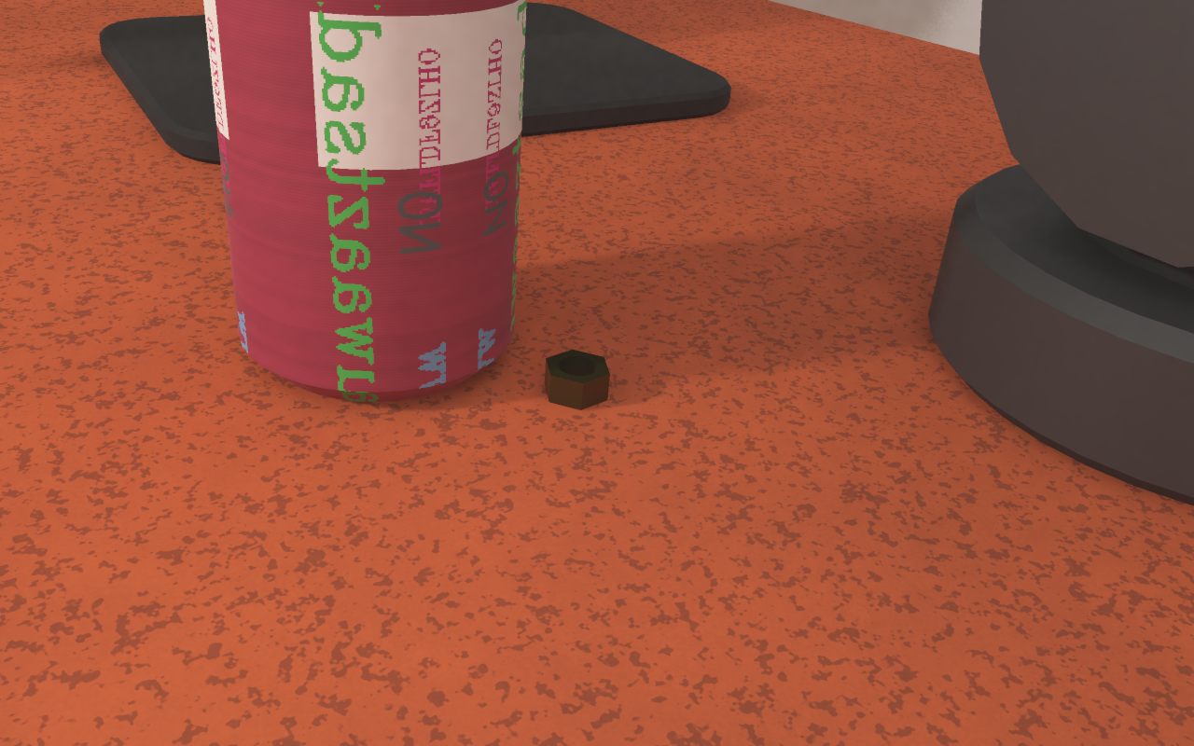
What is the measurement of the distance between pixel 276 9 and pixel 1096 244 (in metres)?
0.176

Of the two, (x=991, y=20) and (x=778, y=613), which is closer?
(x=778, y=613)

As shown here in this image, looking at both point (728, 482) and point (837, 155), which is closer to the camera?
point (728, 482)

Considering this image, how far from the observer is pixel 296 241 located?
0.203m

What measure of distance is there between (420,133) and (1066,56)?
128 millimetres

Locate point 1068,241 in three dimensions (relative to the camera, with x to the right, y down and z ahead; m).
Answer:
(0.104, -0.029, 0.239)

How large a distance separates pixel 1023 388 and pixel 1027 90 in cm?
6.2

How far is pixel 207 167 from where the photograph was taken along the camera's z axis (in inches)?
13.30

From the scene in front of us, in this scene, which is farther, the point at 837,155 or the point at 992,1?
the point at 837,155

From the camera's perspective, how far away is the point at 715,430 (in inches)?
8.91

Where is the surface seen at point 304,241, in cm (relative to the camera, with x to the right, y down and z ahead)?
(-5.5, -2.5, 20.3)

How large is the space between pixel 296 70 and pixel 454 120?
0.029 m

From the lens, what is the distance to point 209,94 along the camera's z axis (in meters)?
0.370

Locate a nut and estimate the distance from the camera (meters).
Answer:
(576, 379), 0.227 meters

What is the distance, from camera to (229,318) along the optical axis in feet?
0.832

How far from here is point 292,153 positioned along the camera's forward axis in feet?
0.639

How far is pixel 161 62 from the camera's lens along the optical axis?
40.0cm

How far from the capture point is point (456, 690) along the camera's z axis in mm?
159
